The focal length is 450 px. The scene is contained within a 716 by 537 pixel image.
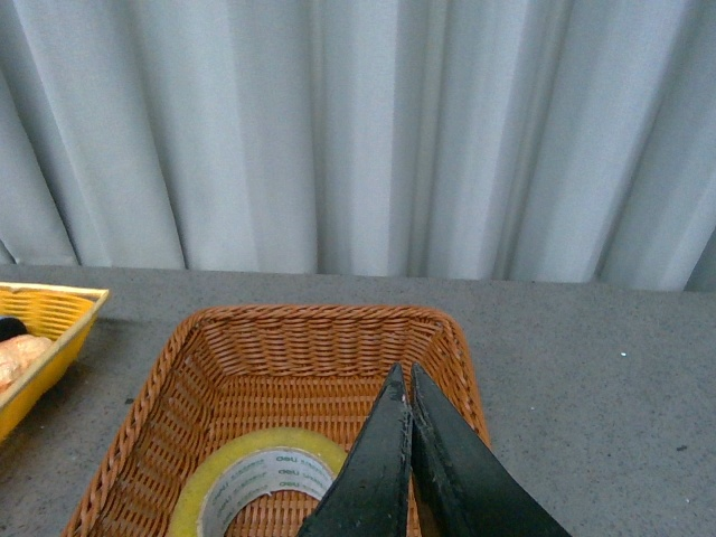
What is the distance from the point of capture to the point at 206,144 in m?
0.49

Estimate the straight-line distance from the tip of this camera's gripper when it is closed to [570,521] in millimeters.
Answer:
288

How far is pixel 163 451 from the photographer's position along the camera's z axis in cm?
30.9

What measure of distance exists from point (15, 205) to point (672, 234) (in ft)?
2.53

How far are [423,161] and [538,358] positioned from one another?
0.26m

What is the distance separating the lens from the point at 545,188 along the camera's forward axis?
0.53 meters

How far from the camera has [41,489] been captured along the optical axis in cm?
32.4

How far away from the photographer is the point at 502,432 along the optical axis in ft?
1.20

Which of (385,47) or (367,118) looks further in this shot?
(367,118)

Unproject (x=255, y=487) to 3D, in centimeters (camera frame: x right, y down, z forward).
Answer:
(-6.8, 14.2, 29.4)

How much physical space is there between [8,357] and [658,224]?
67.8 cm

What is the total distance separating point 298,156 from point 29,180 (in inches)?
12.33

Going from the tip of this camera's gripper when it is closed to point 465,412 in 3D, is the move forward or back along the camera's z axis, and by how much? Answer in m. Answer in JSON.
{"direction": "forward", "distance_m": 0.200}

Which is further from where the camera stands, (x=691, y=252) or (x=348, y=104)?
(x=691, y=252)

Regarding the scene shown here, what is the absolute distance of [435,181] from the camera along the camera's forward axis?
1.773 ft

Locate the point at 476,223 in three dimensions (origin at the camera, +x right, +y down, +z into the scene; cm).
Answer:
(14.1, -6.1, 53.3)

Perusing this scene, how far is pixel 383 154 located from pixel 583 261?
0.928 feet

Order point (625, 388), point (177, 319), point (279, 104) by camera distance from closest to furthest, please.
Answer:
point (625, 388) → point (279, 104) → point (177, 319)

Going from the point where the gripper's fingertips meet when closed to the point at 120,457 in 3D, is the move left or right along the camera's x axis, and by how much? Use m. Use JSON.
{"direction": "left", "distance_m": 0.155}

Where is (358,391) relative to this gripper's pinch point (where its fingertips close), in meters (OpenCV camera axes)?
(-0.008, 0.079, 0.286)

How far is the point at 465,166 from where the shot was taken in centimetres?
50.7

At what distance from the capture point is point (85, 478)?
0.33 metres

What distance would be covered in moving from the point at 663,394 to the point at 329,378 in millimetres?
306

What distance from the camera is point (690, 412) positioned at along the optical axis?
38.6 cm

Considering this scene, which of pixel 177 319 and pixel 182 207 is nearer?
pixel 177 319

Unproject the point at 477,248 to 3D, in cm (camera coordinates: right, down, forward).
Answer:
(14.6, -3.1, 55.1)

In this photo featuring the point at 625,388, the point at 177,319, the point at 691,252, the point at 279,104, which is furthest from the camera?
the point at 691,252
